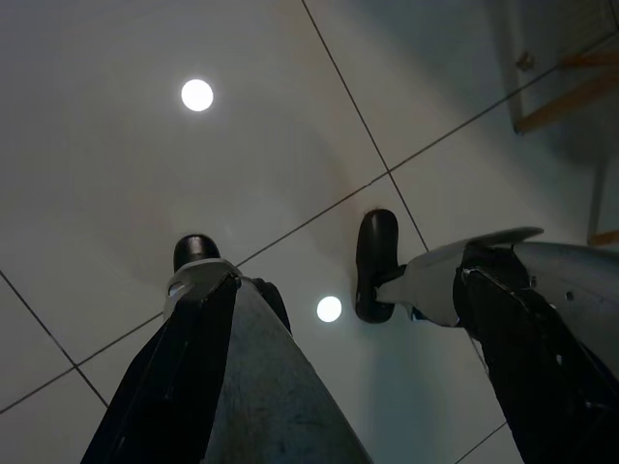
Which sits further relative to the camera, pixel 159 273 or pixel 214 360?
pixel 159 273

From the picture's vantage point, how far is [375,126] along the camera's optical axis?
0.68 meters

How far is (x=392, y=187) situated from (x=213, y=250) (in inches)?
12.76

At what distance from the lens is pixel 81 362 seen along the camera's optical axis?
22.74 inches

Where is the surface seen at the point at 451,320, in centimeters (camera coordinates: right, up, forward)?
(14.3, -9.3, 41.1)

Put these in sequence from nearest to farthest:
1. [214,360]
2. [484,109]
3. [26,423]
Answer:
[214,360], [26,423], [484,109]

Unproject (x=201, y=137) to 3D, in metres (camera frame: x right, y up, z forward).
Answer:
(-0.171, 0.144, 0.603)

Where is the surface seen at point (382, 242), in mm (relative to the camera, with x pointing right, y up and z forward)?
(115, -18, 659)

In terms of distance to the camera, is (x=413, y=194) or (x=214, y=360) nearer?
(x=214, y=360)

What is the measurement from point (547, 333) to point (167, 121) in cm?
60.5

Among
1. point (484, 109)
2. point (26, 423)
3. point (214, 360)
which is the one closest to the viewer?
point (214, 360)

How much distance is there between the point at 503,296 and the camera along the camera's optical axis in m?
0.09

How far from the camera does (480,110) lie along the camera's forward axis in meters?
0.74

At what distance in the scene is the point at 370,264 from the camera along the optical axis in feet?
2.17

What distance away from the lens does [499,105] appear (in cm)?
75.6

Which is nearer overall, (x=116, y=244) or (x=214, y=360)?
(x=214, y=360)

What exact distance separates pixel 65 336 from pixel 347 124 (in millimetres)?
544

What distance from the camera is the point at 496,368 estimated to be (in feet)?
0.31

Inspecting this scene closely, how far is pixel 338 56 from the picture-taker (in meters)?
0.66

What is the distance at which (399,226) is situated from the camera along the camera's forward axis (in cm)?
70.2

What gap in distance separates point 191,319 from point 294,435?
0.05 m

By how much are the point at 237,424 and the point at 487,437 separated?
872 mm

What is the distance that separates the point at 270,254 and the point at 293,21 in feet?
1.26
